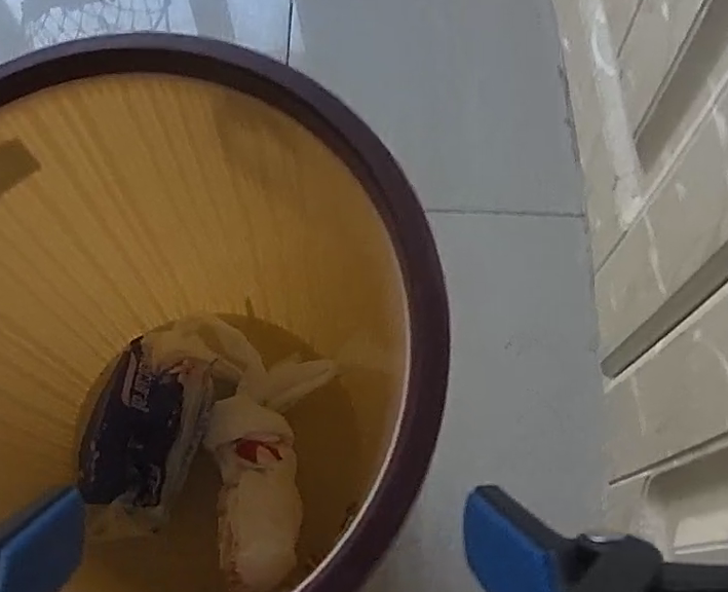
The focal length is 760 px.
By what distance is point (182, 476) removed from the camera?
17.70 inches

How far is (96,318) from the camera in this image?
457 mm

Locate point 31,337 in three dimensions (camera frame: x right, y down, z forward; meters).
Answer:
(-0.191, 0.024, 0.410)

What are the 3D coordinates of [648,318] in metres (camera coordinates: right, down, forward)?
(0.142, 0.010, 0.361)

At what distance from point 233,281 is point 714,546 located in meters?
0.314

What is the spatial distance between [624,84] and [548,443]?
0.771 ft

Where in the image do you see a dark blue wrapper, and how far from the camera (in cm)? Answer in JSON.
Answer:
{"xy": [141, 418], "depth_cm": 46.1}

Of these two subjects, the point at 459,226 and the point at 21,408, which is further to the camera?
the point at 459,226

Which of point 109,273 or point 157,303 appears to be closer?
point 109,273

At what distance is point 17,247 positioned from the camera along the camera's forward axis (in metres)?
0.361

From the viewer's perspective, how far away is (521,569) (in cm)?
11.0

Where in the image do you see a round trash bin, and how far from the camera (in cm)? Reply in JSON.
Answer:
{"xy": [396, 212], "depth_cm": 25.7}

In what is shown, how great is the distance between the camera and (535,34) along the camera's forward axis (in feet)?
2.014

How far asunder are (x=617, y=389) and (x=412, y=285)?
210mm

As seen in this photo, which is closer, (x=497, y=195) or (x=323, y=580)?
(x=323, y=580)

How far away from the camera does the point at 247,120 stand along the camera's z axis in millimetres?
303

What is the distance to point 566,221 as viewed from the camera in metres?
0.550

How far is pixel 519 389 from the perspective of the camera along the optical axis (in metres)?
0.506

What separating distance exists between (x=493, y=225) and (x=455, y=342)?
0.094 meters
